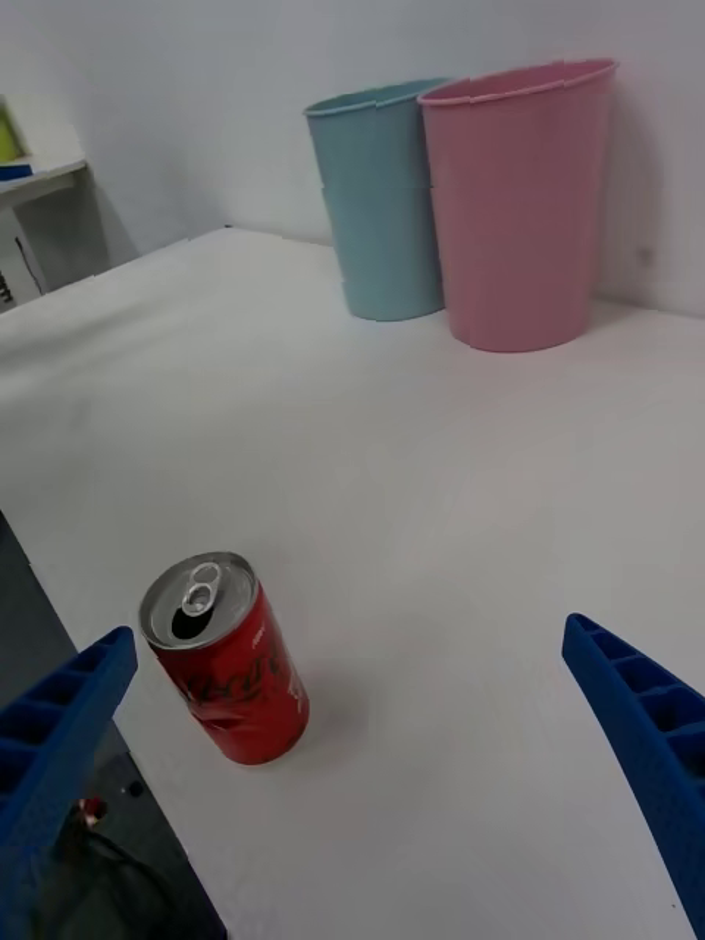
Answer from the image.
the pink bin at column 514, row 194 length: 0.266 m
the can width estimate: 0.048 m
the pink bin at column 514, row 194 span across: 0.143 m
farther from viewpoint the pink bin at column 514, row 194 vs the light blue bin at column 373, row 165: the light blue bin
